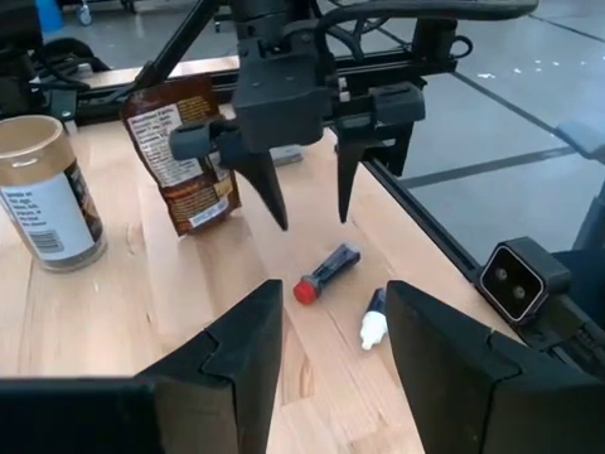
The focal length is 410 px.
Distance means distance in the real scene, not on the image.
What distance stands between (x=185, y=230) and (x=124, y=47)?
349.4cm

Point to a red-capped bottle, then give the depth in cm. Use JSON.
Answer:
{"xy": [327, 267], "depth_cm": 32.5}

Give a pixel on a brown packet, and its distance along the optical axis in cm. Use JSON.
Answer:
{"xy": [193, 193], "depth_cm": 31.7}

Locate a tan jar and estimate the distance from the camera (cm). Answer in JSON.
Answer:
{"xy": [33, 189], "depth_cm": 27.8}

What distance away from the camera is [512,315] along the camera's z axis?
0.950ft

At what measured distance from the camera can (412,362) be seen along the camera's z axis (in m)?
0.087

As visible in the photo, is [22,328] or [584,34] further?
[584,34]

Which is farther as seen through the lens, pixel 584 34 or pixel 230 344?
pixel 584 34

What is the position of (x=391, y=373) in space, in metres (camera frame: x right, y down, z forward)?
(0.059, 0.097, 0.270)

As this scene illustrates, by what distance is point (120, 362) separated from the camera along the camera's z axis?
27.1cm

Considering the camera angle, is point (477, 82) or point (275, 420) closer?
point (275, 420)

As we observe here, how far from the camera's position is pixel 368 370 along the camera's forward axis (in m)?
0.271

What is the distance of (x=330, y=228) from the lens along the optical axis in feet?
1.243

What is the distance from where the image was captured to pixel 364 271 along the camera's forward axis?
0.339m

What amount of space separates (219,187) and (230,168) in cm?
4.0

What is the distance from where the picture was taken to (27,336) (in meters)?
0.285

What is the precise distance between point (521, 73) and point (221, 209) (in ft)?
10.826

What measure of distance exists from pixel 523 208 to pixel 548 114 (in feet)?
3.517

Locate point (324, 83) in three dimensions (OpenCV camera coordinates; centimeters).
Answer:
(1.2, -8.0, 22.8)

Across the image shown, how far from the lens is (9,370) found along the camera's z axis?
10.44 inches
